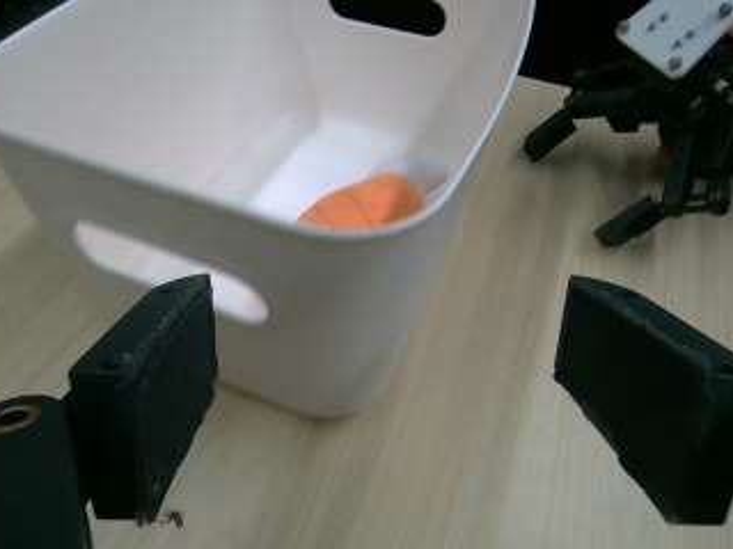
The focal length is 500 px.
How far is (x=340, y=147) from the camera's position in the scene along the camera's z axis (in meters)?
0.394

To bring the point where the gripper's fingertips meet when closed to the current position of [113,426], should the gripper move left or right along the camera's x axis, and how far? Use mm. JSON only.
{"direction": "left", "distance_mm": 38}

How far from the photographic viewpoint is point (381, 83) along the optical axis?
14.58 inches

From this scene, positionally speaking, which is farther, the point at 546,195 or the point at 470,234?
the point at 546,195

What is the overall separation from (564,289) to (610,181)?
0.411 ft

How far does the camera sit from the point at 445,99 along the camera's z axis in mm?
360

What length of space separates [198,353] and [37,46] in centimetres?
18.8

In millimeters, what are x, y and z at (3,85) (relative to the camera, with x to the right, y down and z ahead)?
(-142, -74, 187)

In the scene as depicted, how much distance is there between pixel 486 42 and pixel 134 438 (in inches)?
12.74

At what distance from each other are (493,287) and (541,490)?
12.5 centimetres

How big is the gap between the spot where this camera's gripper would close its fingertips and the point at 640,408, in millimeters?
53

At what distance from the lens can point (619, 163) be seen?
41.3 centimetres

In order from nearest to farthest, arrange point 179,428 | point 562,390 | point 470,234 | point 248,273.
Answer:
1. point 179,428
2. point 248,273
3. point 562,390
4. point 470,234

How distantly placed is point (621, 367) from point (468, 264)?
25.3cm

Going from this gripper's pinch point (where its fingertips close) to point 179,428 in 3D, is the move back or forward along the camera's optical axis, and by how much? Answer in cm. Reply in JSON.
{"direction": "back", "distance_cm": 3.4}

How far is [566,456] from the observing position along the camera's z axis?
10.14 inches

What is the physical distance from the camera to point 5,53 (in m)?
0.186

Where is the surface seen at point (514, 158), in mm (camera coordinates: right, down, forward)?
(119, -94, 408)

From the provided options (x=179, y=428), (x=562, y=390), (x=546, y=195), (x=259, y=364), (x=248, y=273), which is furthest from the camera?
(x=546, y=195)

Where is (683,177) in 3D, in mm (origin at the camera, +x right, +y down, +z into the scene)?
(193, -60, 311)

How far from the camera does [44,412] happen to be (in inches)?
2.47

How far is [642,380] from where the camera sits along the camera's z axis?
0.079 metres

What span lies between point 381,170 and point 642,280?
0.196 meters

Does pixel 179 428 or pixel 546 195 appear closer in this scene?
pixel 179 428

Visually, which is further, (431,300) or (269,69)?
(269,69)

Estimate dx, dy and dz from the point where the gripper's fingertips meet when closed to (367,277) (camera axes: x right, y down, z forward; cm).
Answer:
(-0.4, -0.6, 4.3)

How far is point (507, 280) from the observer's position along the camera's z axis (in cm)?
32.9
